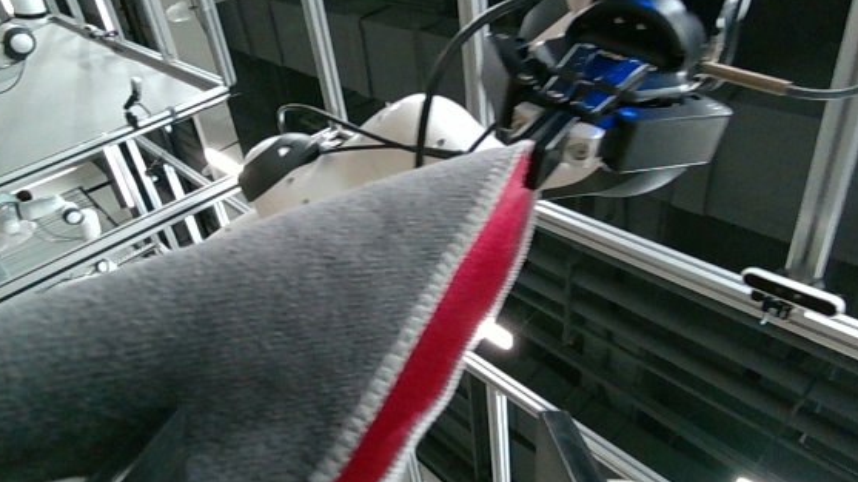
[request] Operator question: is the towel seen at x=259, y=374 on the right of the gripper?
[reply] Nope
